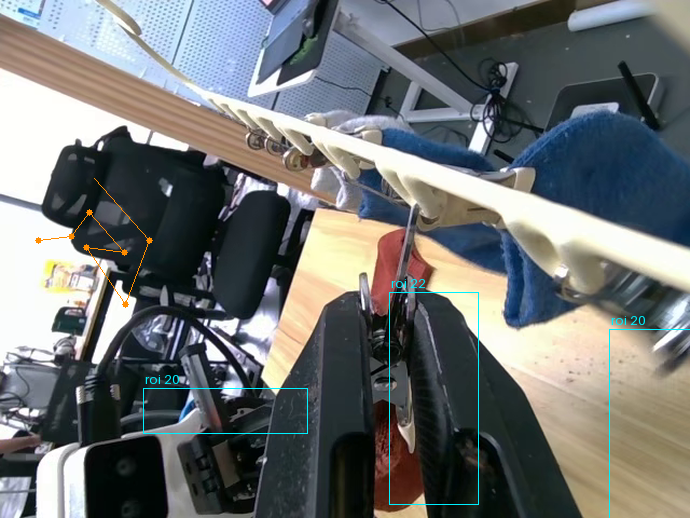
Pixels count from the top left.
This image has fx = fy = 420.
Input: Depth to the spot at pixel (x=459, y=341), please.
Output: 7 cm
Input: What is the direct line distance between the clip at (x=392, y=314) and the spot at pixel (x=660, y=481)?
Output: 28 cm
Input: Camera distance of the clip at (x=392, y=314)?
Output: 10 cm
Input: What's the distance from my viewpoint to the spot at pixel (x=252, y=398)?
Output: 22 cm
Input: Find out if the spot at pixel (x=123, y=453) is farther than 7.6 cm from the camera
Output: yes
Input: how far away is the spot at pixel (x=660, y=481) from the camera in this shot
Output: 26 cm
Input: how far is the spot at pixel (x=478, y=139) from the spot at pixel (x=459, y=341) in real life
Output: 125 cm
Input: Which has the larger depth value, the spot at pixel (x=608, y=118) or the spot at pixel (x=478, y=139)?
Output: the spot at pixel (x=478, y=139)
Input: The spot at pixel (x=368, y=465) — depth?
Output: 6 cm
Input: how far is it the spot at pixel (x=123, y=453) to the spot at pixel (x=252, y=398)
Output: 7 cm
